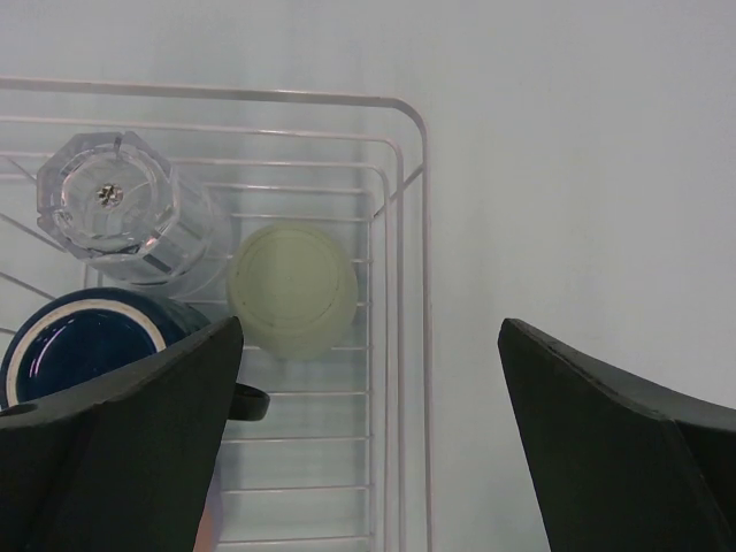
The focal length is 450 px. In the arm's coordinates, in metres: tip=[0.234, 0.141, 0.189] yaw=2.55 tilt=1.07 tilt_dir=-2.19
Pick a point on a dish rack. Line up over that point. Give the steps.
Dish rack: pixel (330, 476)
Spot straight below the gripper: (361, 346)
Error right in the picture ≈ -0.022 m
Error up in the picture ≈ -0.088 m
Picture right, in the arm's axes = (cos(yaw), sin(yaw)) = (cos(2.55), sin(2.55)) = (-0.830, 0.558)
Picture up, in the arm's axes = (-sin(yaw), cos(yaw)) = (-0.558, -0.830)
Move = error right × picture right + error up × picture up = -0.022 × (-0.830, 0.558) + (-0.088) × (-0.558, -0.830) = (0.067, 0.061) m
Target = tip + move = (0.234, 0.141) + (0.067, 0.061) = (0.301, 0.202) m
Distance to move = √(0.067² + 0.061²) = 0.091 m
Lined up to begin with (within 0.02 m)? 0.091 ≥ 0.02, so no
